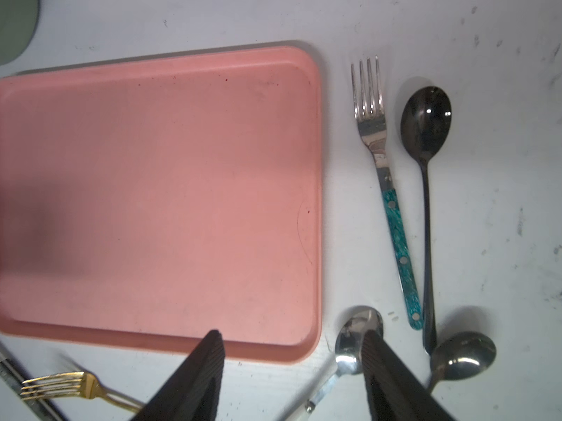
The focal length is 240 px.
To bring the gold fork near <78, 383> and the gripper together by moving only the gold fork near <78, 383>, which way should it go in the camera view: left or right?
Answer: right
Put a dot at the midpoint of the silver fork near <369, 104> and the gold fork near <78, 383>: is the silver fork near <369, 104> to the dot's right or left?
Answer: right
